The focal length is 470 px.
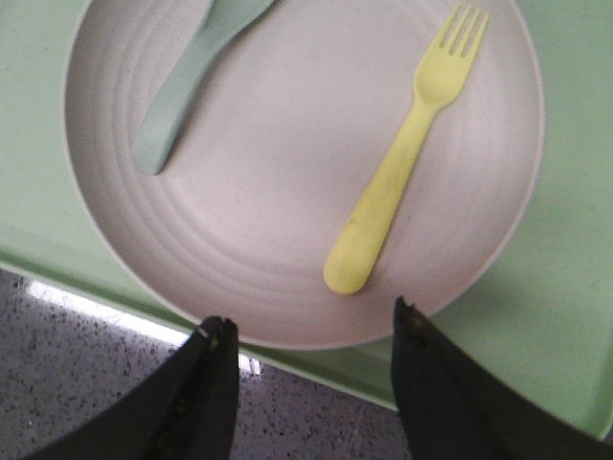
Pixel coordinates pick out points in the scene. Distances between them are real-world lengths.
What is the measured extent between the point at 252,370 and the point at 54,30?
0.671 ft

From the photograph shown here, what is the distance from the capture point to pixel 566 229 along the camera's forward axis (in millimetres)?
251

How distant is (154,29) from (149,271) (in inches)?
4.88

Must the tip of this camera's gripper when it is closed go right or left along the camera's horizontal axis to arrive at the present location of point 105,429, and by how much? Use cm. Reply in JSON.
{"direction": "left", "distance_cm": 3.2}

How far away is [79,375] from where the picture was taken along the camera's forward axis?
23.5 centimetres

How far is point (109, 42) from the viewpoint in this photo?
0.23 m

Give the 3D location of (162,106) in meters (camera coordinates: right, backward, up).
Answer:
(-0.069, -0.231, 0.055)

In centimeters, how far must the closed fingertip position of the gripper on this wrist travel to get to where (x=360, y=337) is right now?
10.2

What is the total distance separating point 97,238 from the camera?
0.785 feet

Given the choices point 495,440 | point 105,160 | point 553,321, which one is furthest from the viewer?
point 553,321

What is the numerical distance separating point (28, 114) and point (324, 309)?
7.10 inches

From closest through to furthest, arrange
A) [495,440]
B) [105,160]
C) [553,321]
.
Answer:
[495,440]
[105,160]
[553,321]

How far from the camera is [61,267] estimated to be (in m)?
0.24

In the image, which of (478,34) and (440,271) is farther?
(478,34)

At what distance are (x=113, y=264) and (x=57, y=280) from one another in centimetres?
2.7

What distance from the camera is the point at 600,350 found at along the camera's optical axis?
245 mm

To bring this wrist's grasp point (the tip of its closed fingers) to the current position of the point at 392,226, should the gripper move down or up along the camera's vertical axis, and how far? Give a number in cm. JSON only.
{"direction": "up", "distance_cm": 2.8}

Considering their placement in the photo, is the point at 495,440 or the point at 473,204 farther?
the point at 473,204

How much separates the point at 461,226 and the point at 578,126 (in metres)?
0.09

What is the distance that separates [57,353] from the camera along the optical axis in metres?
0.23

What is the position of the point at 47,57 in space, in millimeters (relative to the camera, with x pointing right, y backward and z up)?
(-133, -248, 84)

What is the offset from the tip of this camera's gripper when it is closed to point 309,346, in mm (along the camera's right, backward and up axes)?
(0, -93, -25)

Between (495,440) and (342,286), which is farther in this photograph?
(342,286)

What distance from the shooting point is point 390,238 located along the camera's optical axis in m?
0.24

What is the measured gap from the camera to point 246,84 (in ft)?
0.81

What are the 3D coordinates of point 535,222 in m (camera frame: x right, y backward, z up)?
(0.123, -0.251, -0.002)

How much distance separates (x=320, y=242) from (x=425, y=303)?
6.0cm
